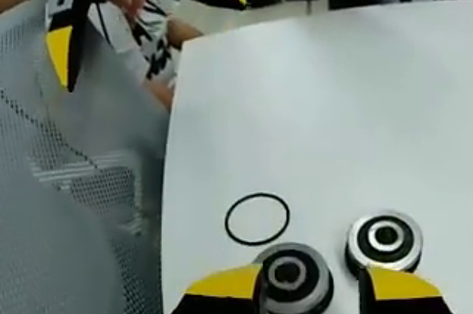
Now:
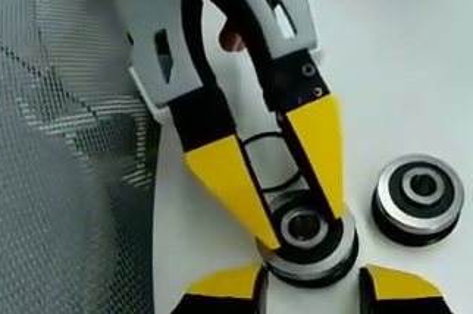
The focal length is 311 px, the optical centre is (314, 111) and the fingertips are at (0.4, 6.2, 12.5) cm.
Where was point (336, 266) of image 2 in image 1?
[316, 302]
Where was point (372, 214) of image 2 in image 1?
[345, 263]
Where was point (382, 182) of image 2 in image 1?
[352, 235]
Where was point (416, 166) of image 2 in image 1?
[380, 220]
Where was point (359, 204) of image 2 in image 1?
[334, 255]
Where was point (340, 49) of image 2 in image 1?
[316, 110]
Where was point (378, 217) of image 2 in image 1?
[350, 264]
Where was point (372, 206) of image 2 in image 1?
[345, 256]
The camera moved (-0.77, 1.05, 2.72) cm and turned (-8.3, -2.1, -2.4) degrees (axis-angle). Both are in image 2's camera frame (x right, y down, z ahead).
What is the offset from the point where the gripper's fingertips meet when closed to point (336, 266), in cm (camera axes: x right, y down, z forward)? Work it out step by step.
Match in image 1: (316, 302)
Lens distortion: too large to triangulate
Estimated depth ~ 11.0 cm
Right of the camera ~ 0.8 cm
Down from the camera ~ 6.0 cm
Offset = (right, down, depth) - fingertips = (0.8, 6.0, 11.0) - (0.4, 6.2, 12.5) = (0.4, -0.2, -1.5) cm
Is that point where the fingertips would close? yes
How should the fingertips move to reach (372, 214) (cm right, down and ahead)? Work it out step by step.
Match in image 1: (345, 263)
Lens distortion: significant, but it mostly cancels in the depth
Corrected for the turn = (345, 263) rotated by (8.3, 2.1, 2.4) degrees = (349, 212)
Disparity in x = 349 - 372 = -23 px
Pixels from centre = 349 - 314 = 35 px
Depth = (focal length * move right - pixels from centre * move ahead) / disparity = (311 * (-0.77) - 35 * 2.72) / (-23) = (-239.47 - 95.2) / (-23) = -334.67 / (-23) = 14.6 cm
Right of the camera ~ 2.8 cm
Down from the camera ~ 5.1 cm
Offset = (right, down, depth) - fingertips = (2.8, 5.1, 14.6) - (0.4, 6.2, 12.5) = (2.4, -1.1, 2.1) cm
Is that point where the fingertips would close? no
